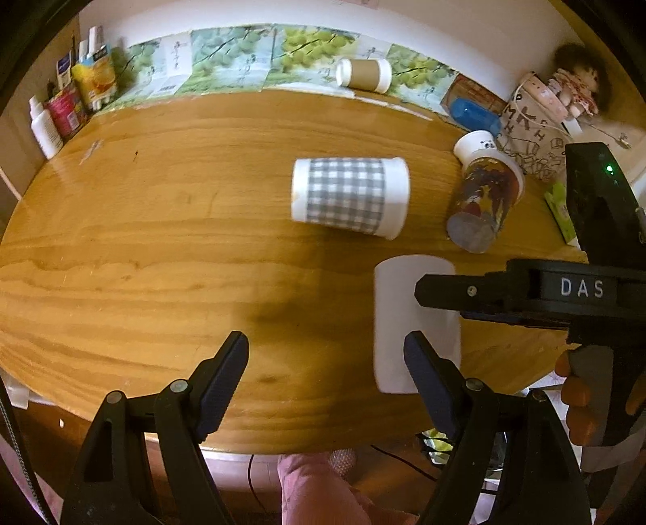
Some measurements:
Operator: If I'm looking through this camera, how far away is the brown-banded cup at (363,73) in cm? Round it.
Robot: 31 cm
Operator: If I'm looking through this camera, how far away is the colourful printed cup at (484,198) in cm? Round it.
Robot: 20 cm
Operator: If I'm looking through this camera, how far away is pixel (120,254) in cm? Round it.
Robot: 17 cm
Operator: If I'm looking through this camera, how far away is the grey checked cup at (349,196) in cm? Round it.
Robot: 17 cm
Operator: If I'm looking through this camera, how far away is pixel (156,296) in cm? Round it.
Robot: 16 cm
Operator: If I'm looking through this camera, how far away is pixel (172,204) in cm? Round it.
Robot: 20 cm
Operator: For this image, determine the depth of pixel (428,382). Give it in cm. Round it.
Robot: 8 cm
